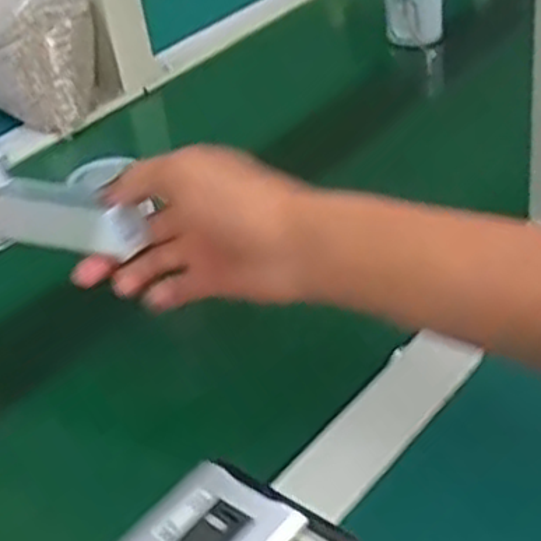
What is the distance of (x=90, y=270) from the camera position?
51.2cm

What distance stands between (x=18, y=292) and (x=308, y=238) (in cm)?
26.6

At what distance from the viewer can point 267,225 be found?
0.45 m

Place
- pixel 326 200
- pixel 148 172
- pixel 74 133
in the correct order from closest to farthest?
pixel 326 200, pixel 148 172, pixel 74 133

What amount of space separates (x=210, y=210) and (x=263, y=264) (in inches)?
1.53

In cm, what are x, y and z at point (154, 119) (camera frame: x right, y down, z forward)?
(-10.9, -14.2, 88.8)

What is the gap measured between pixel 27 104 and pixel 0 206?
0.27 metres

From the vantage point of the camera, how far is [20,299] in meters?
0.62

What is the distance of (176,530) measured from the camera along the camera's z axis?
267 millimetres

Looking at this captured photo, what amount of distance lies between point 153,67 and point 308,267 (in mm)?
479

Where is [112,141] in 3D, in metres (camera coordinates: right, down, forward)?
(-0.142, -0.116, 0.849)

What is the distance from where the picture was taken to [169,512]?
0.895 feet

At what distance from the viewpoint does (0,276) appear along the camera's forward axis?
2.084ft

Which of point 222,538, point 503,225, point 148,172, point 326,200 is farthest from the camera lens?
point 148,172

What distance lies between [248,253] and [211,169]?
0.151 feet

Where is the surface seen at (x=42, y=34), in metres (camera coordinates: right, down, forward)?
(-0.190, -0.197, 0.791)

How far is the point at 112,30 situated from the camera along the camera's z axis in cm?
82.4

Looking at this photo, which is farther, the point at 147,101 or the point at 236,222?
the point at 147,101

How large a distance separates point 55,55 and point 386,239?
1.582 feet

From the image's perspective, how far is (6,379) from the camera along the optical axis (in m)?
0.58

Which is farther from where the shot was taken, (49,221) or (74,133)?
(74,133)

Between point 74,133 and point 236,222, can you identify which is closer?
point 236,222

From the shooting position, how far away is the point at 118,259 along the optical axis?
1.677ft
